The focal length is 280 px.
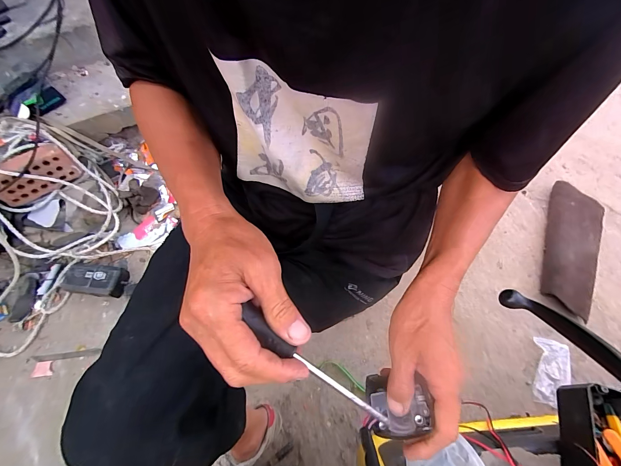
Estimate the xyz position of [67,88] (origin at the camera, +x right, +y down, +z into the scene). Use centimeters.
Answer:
(-87.0, -51.7, 100.7)

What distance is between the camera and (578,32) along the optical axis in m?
0.18

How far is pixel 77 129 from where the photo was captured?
0.96 metres

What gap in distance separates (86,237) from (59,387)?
45.5 centimetres

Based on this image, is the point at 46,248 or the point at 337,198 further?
the point at 46,248

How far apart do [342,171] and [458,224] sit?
0.465ft

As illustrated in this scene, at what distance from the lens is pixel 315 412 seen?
2.639 ft

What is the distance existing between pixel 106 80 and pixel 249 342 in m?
1.30

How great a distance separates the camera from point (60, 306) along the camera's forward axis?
896 millimetres

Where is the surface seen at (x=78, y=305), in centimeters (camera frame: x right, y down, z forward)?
(-74.2, 23.4, 90.1)

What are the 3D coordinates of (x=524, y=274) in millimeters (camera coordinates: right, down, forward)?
(765, 148, 1007)

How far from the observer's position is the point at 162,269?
0.36 meters

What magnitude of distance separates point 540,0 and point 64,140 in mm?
1246

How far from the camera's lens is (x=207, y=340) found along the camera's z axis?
20.0 cm

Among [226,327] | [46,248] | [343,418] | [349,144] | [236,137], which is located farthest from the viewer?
[46,248]

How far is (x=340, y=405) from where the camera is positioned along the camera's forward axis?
819 mm

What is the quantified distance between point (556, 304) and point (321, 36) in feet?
3.79

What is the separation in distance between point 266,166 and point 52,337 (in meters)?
0.96

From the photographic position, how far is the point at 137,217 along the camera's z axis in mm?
1042

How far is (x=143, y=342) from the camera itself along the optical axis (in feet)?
1.00

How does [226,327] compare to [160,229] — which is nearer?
[226,327]

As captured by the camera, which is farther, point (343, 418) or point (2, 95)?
point (2, 95)

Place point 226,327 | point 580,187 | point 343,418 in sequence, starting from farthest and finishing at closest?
point 580,187, point 343,418, point 226,327
